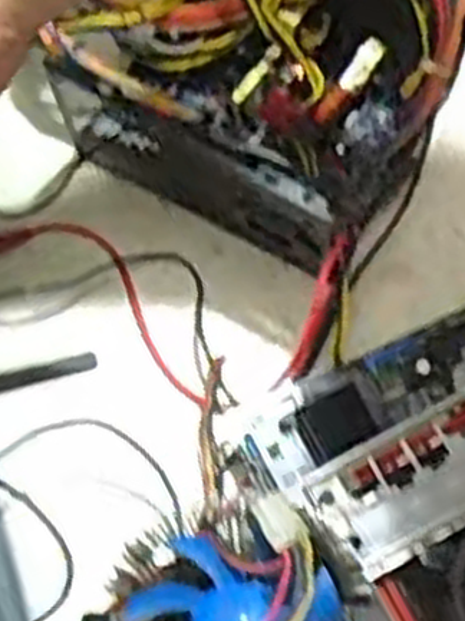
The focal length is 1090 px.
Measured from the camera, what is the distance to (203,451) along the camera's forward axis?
50.0 centimetres

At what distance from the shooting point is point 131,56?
57.0cm

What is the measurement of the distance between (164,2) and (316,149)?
0.337 ft

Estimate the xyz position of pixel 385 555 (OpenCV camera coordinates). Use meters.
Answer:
(0.064, 0.102, 0.449)

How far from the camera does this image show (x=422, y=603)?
44.0cm

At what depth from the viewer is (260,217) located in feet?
1.638

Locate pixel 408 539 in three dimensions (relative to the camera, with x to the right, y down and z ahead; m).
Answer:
(0.074, 0.096, 0.451)

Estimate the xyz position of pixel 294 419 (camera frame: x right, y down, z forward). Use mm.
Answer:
(28, 49, 493)

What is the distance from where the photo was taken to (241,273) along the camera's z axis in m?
0.551

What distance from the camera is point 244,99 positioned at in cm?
55.9

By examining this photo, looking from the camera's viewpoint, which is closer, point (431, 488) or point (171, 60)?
point (431, 488)

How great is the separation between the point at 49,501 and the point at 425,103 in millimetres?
263

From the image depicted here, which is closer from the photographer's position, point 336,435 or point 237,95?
point 336,435

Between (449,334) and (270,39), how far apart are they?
17.3 cm

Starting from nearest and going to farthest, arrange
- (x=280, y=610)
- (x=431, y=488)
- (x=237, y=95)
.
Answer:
(x=280, y=610), (x=431, y=488), (x=237, y=95)

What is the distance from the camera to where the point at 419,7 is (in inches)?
20.66

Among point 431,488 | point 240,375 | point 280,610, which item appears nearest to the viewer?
point 280,610

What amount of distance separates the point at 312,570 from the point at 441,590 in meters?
0.062

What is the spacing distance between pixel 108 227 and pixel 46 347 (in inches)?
2.81

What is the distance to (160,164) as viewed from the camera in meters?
0.541

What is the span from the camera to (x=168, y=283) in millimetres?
539

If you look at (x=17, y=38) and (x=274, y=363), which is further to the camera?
(x=274, y=363)

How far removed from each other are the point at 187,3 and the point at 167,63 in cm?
3.1
